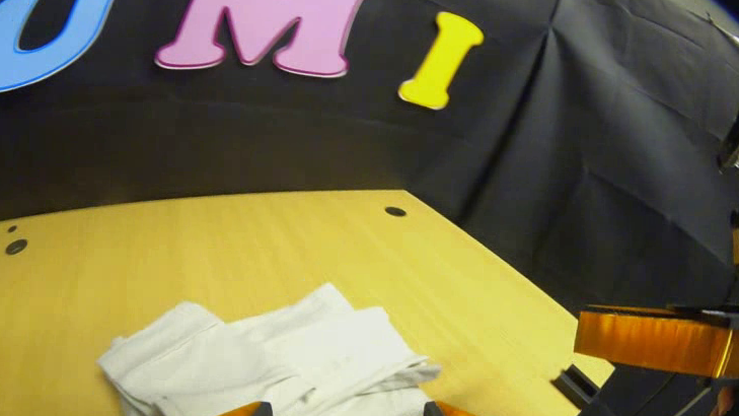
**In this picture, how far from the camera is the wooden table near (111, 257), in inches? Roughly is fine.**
16 in.

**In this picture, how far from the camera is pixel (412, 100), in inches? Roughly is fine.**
29 in.

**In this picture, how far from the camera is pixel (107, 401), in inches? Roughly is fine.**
8 in.

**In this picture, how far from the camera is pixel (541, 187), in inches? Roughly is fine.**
38 in.

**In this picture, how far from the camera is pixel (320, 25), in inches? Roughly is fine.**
19 in.

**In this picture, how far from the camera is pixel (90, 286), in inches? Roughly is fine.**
13 in.

